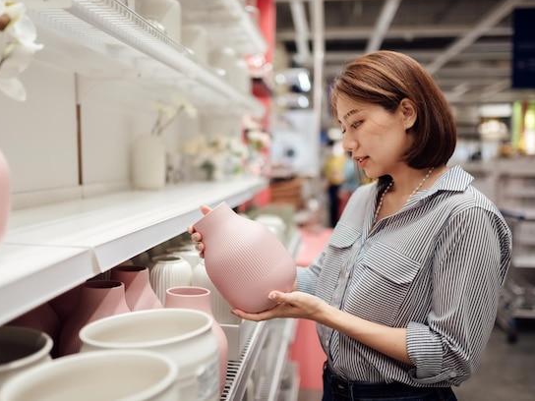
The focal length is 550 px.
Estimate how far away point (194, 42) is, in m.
2.428
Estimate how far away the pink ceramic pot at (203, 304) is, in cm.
121.8
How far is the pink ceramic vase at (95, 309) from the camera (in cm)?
112.9
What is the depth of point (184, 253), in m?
1.760
